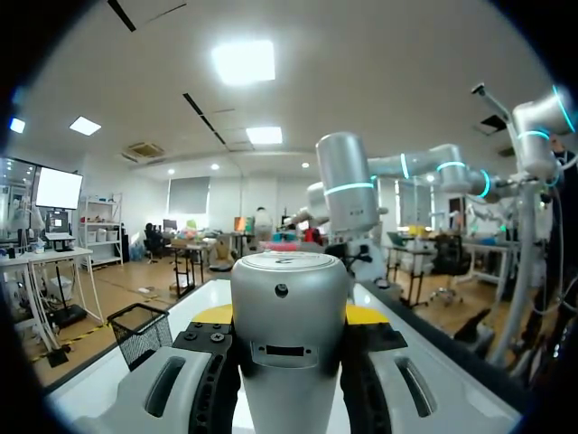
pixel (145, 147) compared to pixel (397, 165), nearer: pixel (397, 165)
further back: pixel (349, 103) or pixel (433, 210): pixel (433, 210)
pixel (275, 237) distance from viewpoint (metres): 2.0
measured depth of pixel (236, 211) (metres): 4.8
